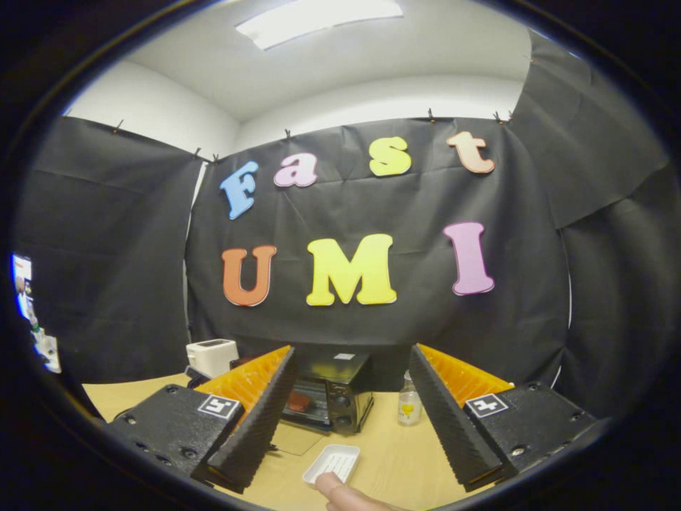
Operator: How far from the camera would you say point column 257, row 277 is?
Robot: 97.4 cm
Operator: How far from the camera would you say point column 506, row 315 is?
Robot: 65.3 cm
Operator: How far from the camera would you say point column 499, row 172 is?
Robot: 77.3 cm
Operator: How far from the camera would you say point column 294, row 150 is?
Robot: 111.0 cm
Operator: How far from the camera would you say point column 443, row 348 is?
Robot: 70.6 cm
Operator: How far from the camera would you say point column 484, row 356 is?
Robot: 64.4 cm
